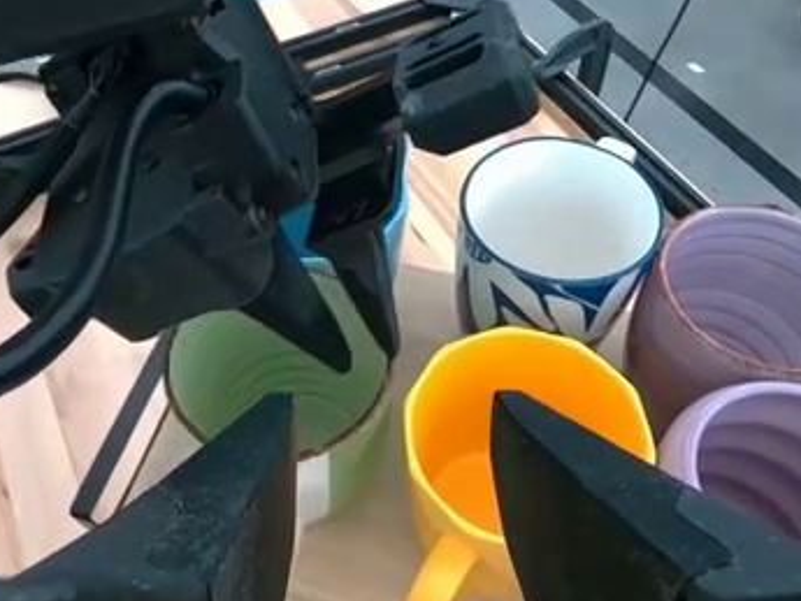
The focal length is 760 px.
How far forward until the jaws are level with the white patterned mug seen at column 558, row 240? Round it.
21 centimetres
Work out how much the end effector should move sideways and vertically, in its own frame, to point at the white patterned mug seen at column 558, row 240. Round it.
Right 8 centimetres / down 4 centimetres
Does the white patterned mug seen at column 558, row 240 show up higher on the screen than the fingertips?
Yes
